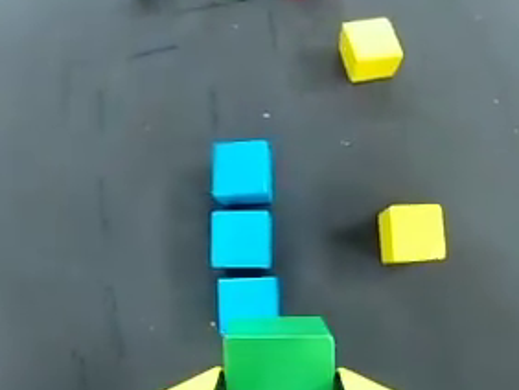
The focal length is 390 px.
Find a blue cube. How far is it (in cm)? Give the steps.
Location: (243, 164)
Endpoints: (242, 140), (242, 205)
Span in pixels = 205 - 140 = 65 px
Actual span ≈ 3.5 cm
Distance = focal length · actual span / span in pixels = 390 · 3.5 / 65 = 21.0 cm
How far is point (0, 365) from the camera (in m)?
0.229
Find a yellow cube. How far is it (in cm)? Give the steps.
Location: (411, 227)
Endpoints: (409, 205), (413, 262)
Span in pixels = √((413 - 409)² + (262 - 205)²) = 57 px
Actual span ≈ 3.0 cm
Distance = focal length · actual span / span in pixels = 390 · 3.0 / 57 = 20.5 cm
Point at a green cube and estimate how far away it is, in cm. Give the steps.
Location: (280, 357)
Endpoints: (225, 375), (334, 375)
Span in pixels = 334 - 225 = 109 px
Actual span ≈ 3.0 cm
Distance = focal length · actual span / span in pixels = 390 · 3.0 / 109 = 10.7 cm
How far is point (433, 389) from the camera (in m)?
0.214
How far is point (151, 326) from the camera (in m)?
0.228
